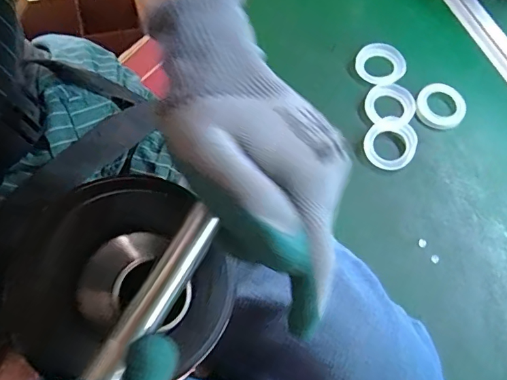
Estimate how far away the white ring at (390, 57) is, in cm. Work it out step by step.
Opposite edges: (354, 64), (406, 64)
True span ≈ 6.4 cm
Apparent span = 406 - 354 = 52 px
Focal length ≈ 450 px
Distance from the camera = focal length * true span / apparent span = 450 * 6.4 / 52 = 55.4 cm
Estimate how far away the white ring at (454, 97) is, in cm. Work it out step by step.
Opposite edges: (416, 106), (466, 106)
True span ≈ 6.1 cm
Apparent span = 466 - 416 = 50 px
Distance from the camera = focal length * true span / apparent span = 450 * 6.1 / 50 = 54.9 cm
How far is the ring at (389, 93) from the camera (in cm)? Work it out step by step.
Opposite edges: (364, 104), (415, 104)
True span ≈ 6.1 cm
Apparent span = 415 - 364 = 51 px
Distance from the camera = focal length * true span / apparent span = 450 * 6.1 / 51 = 53.8 cm
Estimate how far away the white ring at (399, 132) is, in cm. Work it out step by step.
Opposite edges: (362, 144), (417, 144)
True span ≈ 6.3 cm
Apparent span = 417 - 362 = 55 px
Distance from the camera = focal length * true span / apparent span = 450 * 6.3 / 55 = 51.5 cm
